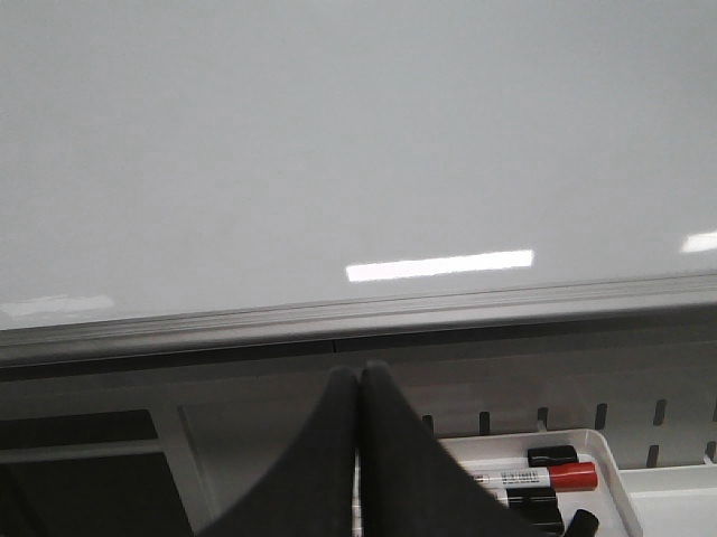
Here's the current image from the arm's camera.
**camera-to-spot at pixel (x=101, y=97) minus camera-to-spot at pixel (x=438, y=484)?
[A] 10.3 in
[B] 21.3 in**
A

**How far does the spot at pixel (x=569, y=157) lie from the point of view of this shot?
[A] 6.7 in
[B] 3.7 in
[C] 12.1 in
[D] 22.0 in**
C

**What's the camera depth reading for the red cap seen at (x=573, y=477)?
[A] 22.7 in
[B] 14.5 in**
B

